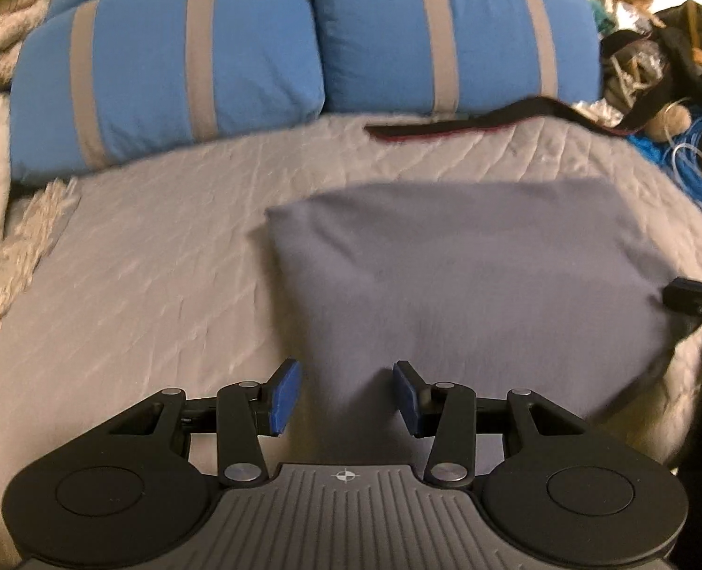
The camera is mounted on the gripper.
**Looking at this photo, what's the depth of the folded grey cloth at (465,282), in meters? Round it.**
0.19 m

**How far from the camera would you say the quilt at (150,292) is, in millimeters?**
268 mm

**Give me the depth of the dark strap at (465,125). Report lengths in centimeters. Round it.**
49 cm

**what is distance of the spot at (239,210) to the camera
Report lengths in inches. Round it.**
14 in

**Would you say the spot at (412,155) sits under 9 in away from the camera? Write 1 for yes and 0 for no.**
0

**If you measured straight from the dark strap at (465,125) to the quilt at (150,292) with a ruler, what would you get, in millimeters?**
494 mm

